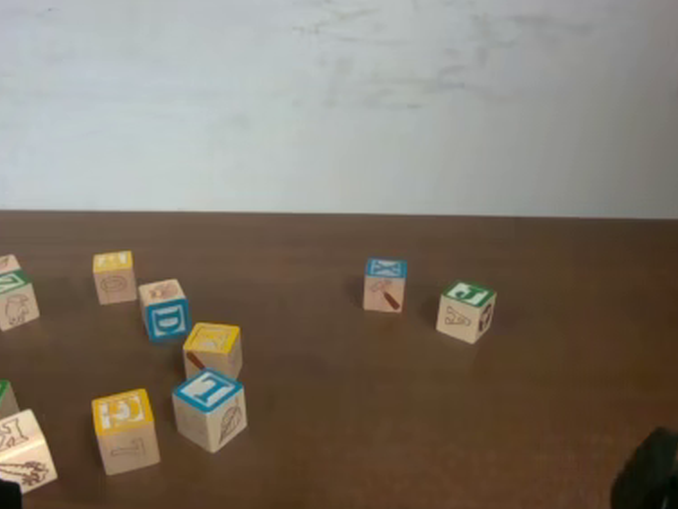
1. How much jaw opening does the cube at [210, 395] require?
4.4 centimetres
